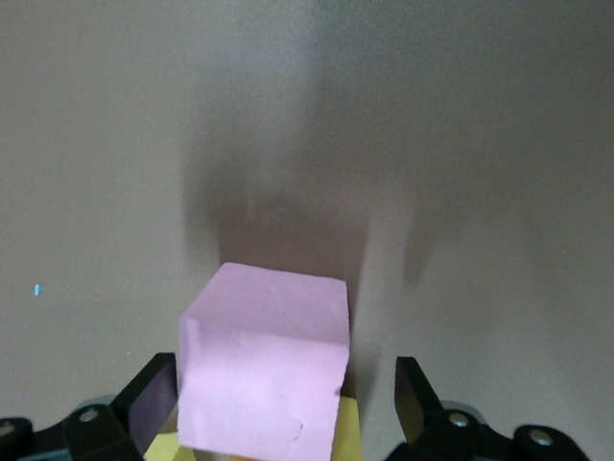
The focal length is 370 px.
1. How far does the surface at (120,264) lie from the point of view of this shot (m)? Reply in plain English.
I'd estimate 0.198 m.
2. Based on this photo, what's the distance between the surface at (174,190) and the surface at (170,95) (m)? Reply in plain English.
My estimate is 0.045 m.
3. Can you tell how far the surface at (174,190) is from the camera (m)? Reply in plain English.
That's 0.185 m.
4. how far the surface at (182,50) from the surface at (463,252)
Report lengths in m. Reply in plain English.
Looks like 0.163 m.
